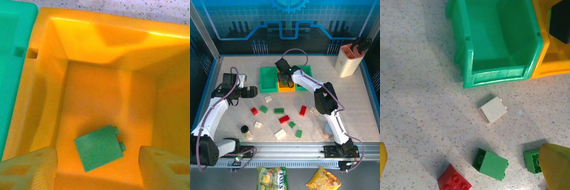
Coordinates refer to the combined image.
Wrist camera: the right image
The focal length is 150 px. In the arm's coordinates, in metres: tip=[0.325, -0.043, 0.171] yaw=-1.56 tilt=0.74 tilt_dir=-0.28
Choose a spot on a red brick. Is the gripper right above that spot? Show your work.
Red brick: at (454, 183)
Where the gripper would land: (437, 138)
Offset right in the image ≈ 0.020 m
Offset up in the image ≈ -0.055 m
Image right, in the arm's axes = (cos(yaw), sin(yaw)) = (cos(-1.56), sin(-1.56)) = (0.011, -1.000)
Image up, in the arm's axes = (-sin(yaw), cos(yaw)) = (1.000, 0.011)
Move = offset right × image right + offset up × image up = 0.020 × (0.011, -1.000) + (-0.055) × (1.000, 0.011) = (-0.055, -0.021) m
Target = tip + move = (0.325, -0.043) + (-0.055, -0.021) = (0.270, -0.064) m
Distance to move = √((-0.055)² + (-0.021)²) = 0.059 m
Lined up (within 0.02 m)? 0.059 ≥ 0.02, so no
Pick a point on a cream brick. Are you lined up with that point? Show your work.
Cream brick: at (493, 109)
Where the gripper would land: (437, 138)
Offset right in the image ≈ 0.090 m
Offset up in the image ≈ 0.046 m
Image right, in the arm's axes = (cos(yaw), sin(yaw)) = (cos(-1.56), sin(-1.56)) = (0.011, -1.000)
Image up, in the arm's axes = (-sin(yaw), cos(yaw)) = (1.000, 0.011)
Move = offset right × image right + offset up × image up = 0.090 × (0.011, -1.000) + 0.046 × (1.000, 0.011) = (0.047, -0.089) m
Target = tip + move = (0.325, -0.043) + (0.047, -0.089) = (0.372, -0.132) m
Distance to move = √(0.047² + (-0.089)²) = 0.101 m
Lined up (within 0.02 m)? 0.101 ≥ 0.02, so no
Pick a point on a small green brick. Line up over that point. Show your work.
Small green brick: at (490, 163)
Where the gripper would land: (437, 138)
Offset right in the image ≈ 0.076 m
Offset up in the image ≈ -0.034 m
Image right, in the arm's axes = (cos(yaw), sin(yaw)) = (cos(-1.56), sin(-1.56)) = (0.011, -1.000)
Image up, in the arm's axes = (-sin(yaw), cos(yaw)) = (1.000, 0.011)
Move = offset right × image right + offset up × image up = 0.076 × (0.011, -1.000) + (-0.034) × (1.000, 0.011) = (-0.033, -0.076) m
Target = tip + move = (0.325, -0.043) + (-0.033, -0.076) = (0.292, -0.119) m
Distance to move = √((-0.033)² + (-0.076)²) = 0.083 m
Lined up before moving (within 0.02 m)? 0.083 ≥ 0.02, so no
